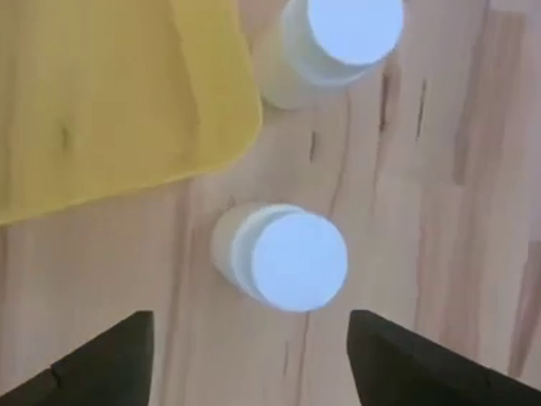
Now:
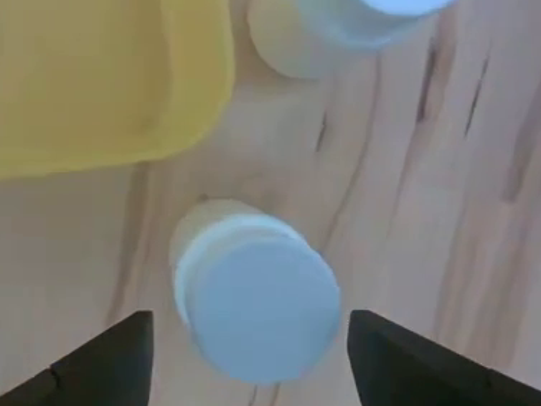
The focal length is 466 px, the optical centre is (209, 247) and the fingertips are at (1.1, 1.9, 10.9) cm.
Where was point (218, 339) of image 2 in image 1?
[273, 285]
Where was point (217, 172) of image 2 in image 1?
[239, 185]
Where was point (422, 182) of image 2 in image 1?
[391, 175]
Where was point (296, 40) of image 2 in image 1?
[290, 85]
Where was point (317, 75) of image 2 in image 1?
[304, 105]
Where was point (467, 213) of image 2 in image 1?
[427, 195]
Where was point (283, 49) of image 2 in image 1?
[279, 90]
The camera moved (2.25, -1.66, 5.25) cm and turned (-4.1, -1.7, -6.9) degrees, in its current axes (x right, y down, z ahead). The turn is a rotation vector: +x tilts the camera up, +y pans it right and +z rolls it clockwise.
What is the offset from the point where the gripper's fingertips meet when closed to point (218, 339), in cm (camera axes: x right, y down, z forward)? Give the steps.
In image 1: (273, 285)
Lens distortion: small
With the camera's turn undone = (273, 285) rotated by (4.1, 1.7, 6.9) degrees = (284, 260)
Parallax in y = 260 − 339 = -79 px
Pixels from centre = 260 − 247 = 13 px
Depth = (focal length × move down − pixels from centre × move ahead) ÷ parallax = (466 × (-1.66) − 13 × 5.25) ÷ (-79) = (-773.56 − 68.25) ÷ (-79) = -841.81 ÷ (-79) = 10.7 cm
Right of the camera = (x − centre x) × depth ÷ focal length = (218 − 209) × 10.7 ÷ 466 = 0.2 cm
Down from the camera = (y − centre y) × depth ÷ focal length = (339 − 247) × 10.7 ÷ 466 = 2.1 cm
From the fingertips = (right, down, depth) − fingertips = (0.2, 2.1, 10.7) − (1.1, 1.9, 10.9) = (-0.9, 0.2, -0.2) cm
Between the fingers? yes
